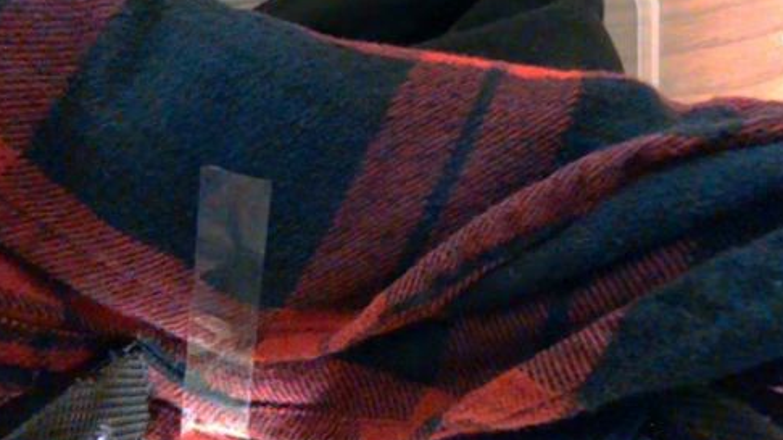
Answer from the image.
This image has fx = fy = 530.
**How much does the wrist need to advance for the fingertips to be even with the black garment at column 503, row 2?
[A] 6.6 cm
[B] 4.2 cm
[C] 10.3 cm**
[A]

**Looking at the wrist feed, should the fingers be moved up or down to point at the black garment at column 503, row 2?
[A] up
[B] down**
[A]

**Is the black garment at column 503, row 2 right of the gripper or left of it?
[A] right
[B] left**
[A]

